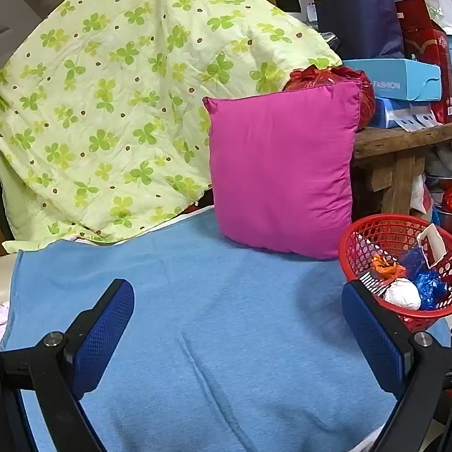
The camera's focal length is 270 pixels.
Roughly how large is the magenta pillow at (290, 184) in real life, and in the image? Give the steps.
True span ≈ 34.3 cm
Edge pixels: (281, 91), (298, 253)
Span in pixels = sqrt((298 - 281)^2 + (253 - 91)^2) = 163 px
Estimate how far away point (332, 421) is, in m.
0.27
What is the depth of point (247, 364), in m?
0.38
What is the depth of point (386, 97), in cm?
58.6
